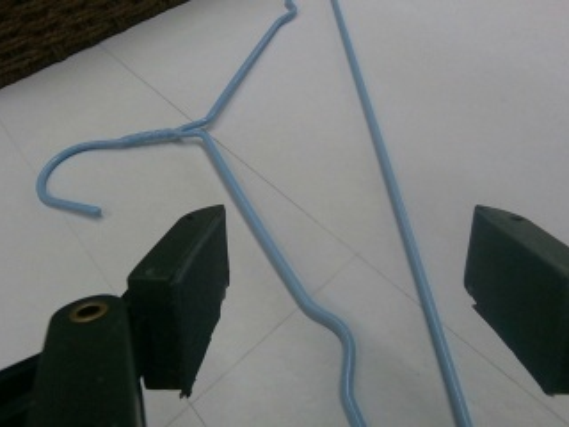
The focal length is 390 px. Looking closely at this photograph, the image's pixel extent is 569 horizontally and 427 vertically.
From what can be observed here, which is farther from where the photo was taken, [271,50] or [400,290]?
[271,50]

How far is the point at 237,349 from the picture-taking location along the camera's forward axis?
0.522 feet

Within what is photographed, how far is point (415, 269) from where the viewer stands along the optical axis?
6.56 inches

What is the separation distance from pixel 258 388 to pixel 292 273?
50mm

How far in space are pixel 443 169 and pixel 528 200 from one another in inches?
1.71

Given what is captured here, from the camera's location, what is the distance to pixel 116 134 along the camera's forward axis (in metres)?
0.254

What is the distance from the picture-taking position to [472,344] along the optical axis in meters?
0.145

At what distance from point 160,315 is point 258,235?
12.2 centimetres

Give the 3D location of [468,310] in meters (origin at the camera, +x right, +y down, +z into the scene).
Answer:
(0.076, 0.040, 0.153)

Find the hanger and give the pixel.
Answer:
(203, 134)

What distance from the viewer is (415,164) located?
8.05 inches

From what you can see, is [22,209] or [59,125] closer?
[22,209]

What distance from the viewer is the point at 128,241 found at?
0.201 meters

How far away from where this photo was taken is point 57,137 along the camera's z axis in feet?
0.850

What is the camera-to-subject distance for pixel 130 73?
29.4 centimetres

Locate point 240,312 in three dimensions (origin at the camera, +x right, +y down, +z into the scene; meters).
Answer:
(-0.018, 0.043, 0.169)

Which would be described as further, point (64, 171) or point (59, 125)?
point (59, 125)
